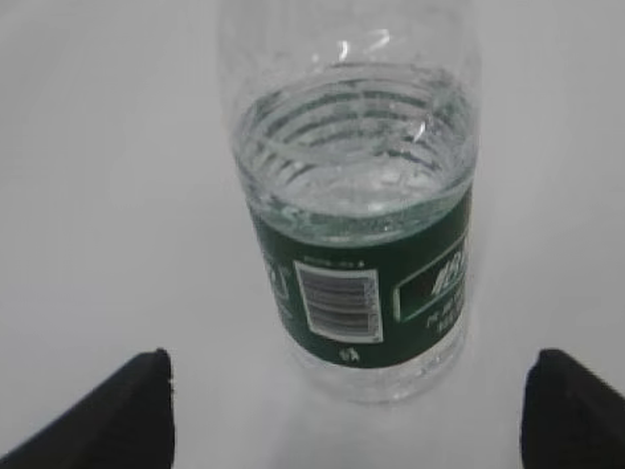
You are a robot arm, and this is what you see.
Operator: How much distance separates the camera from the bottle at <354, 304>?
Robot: roughly 16.5 cm
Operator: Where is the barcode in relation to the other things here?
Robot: The barcode is on the green label wrapped around the bottle.
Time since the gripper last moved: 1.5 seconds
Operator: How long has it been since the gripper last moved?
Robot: It has been 1.5 seconds since the gripper last moved.
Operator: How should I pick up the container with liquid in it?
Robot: Grip its sides gently and keep it upright.
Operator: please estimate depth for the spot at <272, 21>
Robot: roughly 38.4 cm
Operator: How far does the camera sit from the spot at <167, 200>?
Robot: roughly 28.8 cm
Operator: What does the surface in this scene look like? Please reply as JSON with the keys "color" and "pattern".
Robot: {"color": "pale grey", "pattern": "plain"}
